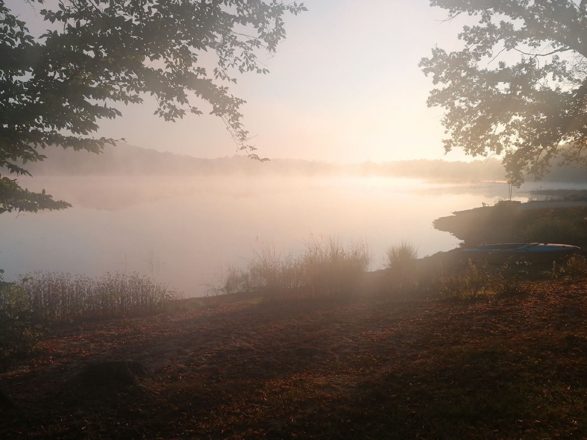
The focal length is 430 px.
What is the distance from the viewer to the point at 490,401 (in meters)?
4.33

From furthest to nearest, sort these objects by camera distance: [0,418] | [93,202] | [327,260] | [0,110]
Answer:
[93,202] > [327,260] > [0,110] > [0,418]

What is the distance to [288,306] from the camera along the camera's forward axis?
10.4 meters

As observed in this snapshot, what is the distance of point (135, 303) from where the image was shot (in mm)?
11365

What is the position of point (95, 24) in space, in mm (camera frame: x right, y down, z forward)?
(-2579, -2552, 5585)

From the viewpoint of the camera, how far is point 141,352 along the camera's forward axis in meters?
6.78

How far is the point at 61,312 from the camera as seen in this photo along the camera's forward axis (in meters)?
10.5

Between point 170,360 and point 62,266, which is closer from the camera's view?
point 170,360

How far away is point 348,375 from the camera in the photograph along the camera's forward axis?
5.39 metres

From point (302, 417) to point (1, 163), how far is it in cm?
527

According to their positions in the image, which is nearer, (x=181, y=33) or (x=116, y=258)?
(x=181, y=33)

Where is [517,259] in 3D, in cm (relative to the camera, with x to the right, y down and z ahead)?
(813, 143, 1557)

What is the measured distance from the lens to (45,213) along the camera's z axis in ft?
158

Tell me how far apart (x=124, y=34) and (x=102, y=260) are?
20.1 m

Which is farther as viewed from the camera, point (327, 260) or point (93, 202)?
point (93, 202)

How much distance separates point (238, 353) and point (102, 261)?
19043mm

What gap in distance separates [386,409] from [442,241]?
2752 centimetres

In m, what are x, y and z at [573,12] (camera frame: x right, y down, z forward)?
(6.57, -4.87, 10.06)

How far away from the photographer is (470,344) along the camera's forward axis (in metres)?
6.12

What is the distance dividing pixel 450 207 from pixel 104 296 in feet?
181

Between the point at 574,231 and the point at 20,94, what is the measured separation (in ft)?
69.6

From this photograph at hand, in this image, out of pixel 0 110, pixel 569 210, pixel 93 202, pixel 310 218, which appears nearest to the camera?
pixel 0 110

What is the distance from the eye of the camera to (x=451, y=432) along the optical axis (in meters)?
3.83
